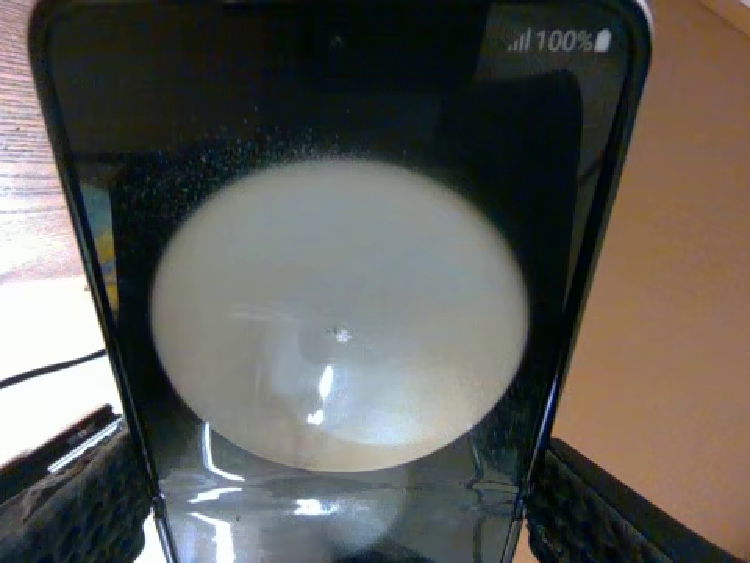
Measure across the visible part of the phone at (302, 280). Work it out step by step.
Actual span ≈ 7.3 cm
Edges: (89, 280), (589, 280)
Span in pixels = 589 − 89 = 500 px
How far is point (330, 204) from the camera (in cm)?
6.8
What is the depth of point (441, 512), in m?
0.097
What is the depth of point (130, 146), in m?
0.066
